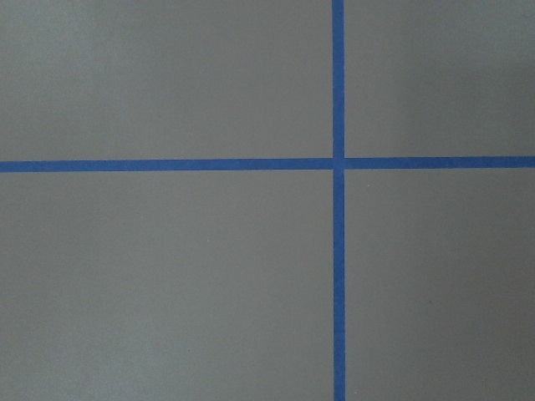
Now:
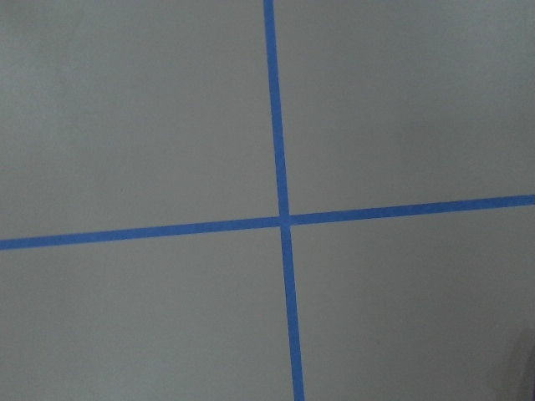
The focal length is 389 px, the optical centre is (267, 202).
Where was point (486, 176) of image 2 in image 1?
out of view
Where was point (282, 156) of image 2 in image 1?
[342, 92]
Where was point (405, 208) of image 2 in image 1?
[472, 158]
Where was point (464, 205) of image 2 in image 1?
out of view
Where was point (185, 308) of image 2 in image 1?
[225, 250]
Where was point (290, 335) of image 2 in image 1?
[335, 286]
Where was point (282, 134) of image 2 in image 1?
[342, 67]
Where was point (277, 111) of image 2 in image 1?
[339, 40]
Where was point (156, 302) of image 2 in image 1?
[194, 241]
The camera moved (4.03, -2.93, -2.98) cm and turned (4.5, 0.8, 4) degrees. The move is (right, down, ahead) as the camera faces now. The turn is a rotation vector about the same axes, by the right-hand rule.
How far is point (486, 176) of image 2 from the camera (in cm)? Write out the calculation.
In image 1: out of view, so can't triangulate
Depth by eye ≈ 37.5 cm
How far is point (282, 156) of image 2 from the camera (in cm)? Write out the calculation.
In image 1: (342, 92)
Lens distortion: small
Without the rotation = (342, 92) rotated by (-4.5, -0.8, -4) degrees = (328, 120)
Disparity in x = 328 - 282 = 46 px
Pixels from centre = 328 - 267 = 61 px
Depth = (focal length · move right - pixels from centre · move ahead) / disparity = (389 · 4.03 - 61 · (-2.98)) / 46 = (1567.67 - (-181.78)) / 46 = 1749.45 / 46 = 38.0 cm
